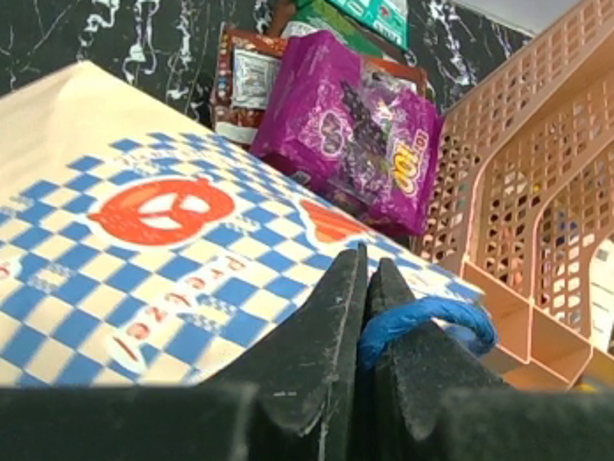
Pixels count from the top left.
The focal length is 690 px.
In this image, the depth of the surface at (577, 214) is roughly 0.748 m.
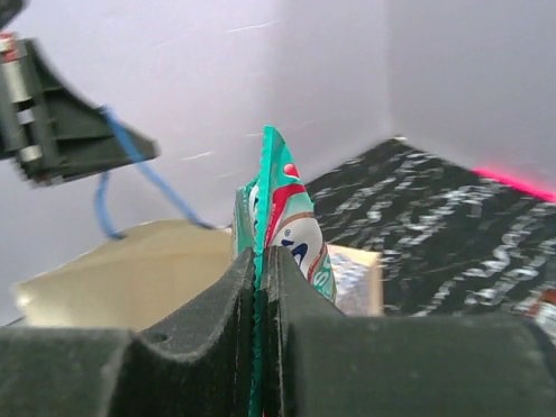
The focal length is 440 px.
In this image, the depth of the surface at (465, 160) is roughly 0.885 m.
